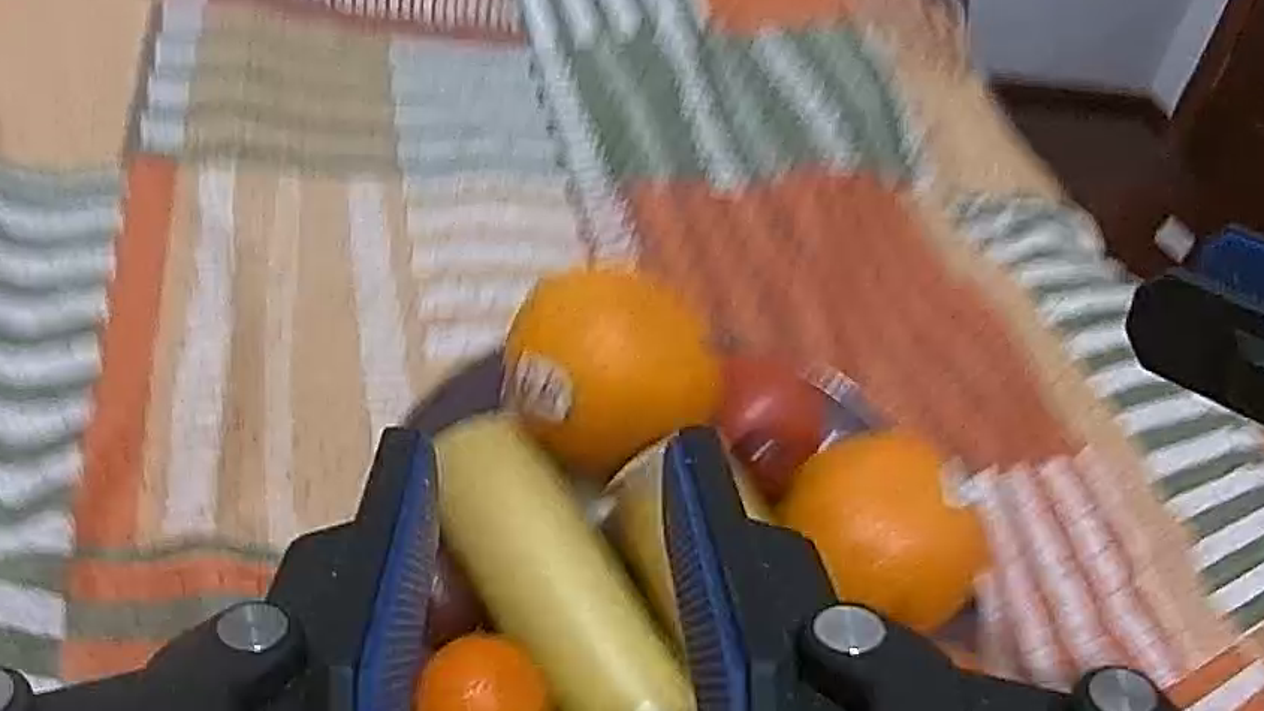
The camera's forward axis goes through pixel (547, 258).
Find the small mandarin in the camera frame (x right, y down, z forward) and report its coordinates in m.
(-0.017, 0.110, 0.193)

